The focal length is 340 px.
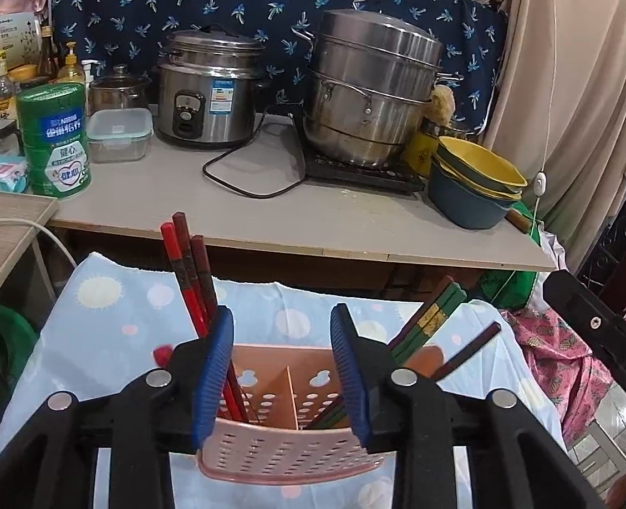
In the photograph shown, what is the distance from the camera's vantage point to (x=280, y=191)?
0.637 metres

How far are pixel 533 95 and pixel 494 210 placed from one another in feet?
1.716

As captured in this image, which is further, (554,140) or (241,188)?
(554,140)

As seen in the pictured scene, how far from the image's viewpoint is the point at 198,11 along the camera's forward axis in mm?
729

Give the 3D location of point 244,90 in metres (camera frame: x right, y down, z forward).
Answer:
(-0.147, -0.361, 0.678)

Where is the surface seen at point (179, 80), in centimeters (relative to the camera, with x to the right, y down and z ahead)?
(-27.6, -36.3, 61.0)

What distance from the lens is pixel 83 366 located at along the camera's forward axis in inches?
11.47

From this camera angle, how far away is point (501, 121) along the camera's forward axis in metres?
0.920

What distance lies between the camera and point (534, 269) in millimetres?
674

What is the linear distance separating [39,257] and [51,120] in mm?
247

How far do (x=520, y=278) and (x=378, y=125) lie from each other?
0.588 meters

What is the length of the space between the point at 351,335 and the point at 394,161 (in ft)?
2.309

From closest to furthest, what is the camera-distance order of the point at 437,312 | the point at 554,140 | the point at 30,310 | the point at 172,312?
the point at 437,312
the point at 172,312
the point at 30,310
the point at 554,140

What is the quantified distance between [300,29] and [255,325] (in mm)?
817

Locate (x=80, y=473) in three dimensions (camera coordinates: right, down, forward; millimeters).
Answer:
(-51, 52, 52)

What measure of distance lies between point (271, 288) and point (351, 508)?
1.009 feet

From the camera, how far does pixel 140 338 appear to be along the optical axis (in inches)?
13.63

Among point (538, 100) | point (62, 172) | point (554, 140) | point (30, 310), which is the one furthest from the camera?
point (554, 140)

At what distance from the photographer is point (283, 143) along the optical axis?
858 mm

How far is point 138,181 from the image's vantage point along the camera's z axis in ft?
1.874

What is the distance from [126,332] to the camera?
1.134 ft

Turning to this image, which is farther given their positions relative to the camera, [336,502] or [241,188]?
[241,188]

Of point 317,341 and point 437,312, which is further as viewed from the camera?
point 317,341
